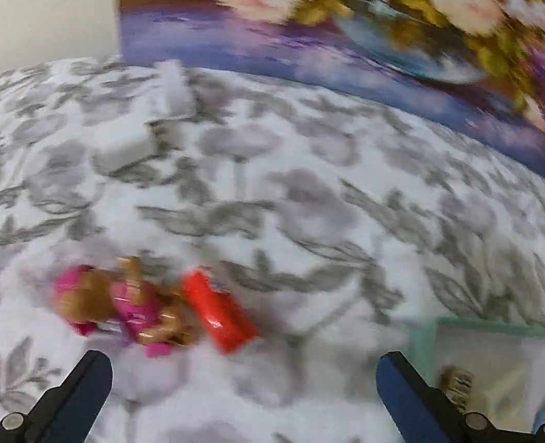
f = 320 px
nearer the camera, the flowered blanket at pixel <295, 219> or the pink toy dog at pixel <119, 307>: The pink toy dog
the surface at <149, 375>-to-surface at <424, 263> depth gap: 2.4 in
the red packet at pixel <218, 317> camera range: 6.2 in
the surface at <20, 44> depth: 12.0 in
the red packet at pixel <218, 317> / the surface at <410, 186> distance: 7.6 in
